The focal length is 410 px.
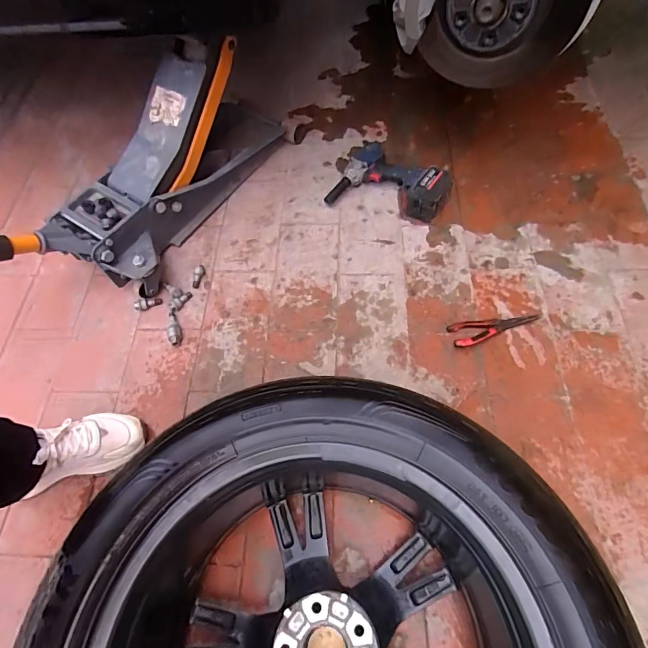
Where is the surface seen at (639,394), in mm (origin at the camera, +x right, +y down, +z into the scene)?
(623, 139, 808)

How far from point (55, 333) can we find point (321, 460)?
759 mm

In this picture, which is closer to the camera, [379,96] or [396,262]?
[396,262]

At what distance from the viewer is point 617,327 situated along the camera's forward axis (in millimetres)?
875

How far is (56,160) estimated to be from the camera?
1.301 m

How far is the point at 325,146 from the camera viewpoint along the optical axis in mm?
1200

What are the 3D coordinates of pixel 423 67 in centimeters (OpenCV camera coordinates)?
(32.9, -84.5, 134.5)

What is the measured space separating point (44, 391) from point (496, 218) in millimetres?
1131

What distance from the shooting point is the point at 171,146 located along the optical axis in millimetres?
925

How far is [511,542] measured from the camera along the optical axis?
1.583 ft

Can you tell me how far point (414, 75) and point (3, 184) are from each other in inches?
53.66

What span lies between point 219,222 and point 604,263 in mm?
952

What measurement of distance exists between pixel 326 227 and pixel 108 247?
507mm

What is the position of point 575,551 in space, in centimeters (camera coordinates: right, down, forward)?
(29.1, 26.4, 47.4)

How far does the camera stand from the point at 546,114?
1.250 m

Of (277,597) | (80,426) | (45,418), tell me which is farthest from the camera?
(45,418)

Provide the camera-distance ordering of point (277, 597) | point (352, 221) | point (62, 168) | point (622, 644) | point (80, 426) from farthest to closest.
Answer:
point (62, 168) > point (352, 221) > point (80, 426) > point (277, 597) > point (622, 644)

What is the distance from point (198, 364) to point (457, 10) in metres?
0.893

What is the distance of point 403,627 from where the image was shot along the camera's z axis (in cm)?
65.1

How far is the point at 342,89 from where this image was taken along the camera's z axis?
4.559 ft

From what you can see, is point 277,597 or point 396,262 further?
point 396,262

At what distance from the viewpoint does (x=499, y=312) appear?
910 mm

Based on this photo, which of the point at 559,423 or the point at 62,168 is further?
the point at 62,168
